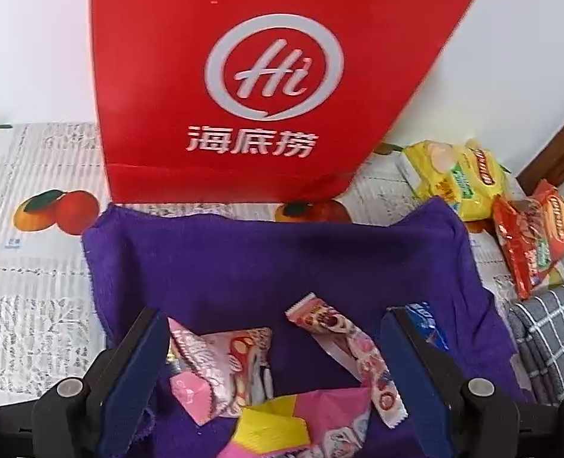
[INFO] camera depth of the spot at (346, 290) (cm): 31
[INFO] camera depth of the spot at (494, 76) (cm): 39
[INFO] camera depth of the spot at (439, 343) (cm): 29
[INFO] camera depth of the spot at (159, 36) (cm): 17
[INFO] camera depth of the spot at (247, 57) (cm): 20
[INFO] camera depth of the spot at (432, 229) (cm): 34
